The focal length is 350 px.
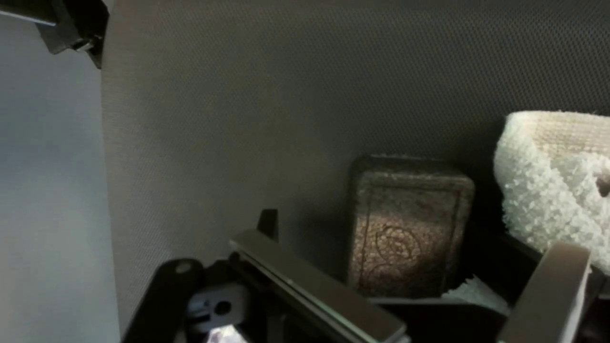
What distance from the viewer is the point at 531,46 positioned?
15.9 centimetres

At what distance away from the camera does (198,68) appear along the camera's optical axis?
18.6 centimetres

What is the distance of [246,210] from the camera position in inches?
8.15

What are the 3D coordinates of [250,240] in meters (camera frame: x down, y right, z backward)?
(0.022, -0.018, -0.116)

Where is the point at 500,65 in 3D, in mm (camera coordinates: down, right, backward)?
(-50, 91, -163)

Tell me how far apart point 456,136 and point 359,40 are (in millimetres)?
69

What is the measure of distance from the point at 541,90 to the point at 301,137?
0.382 feet

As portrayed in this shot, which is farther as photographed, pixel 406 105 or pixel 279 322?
pixel 406 105

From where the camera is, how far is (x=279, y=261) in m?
0.102

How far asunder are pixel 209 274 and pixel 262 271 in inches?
0.69

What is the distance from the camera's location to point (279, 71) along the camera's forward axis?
0.597 ft

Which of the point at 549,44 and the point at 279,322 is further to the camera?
the point at 549,44

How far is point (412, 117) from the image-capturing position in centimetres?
17.9

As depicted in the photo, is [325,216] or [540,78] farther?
[325,216]

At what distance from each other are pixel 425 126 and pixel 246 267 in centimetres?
12.0

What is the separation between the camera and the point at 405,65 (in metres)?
0.173

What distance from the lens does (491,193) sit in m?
0.177

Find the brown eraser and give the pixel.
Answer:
[404,233]
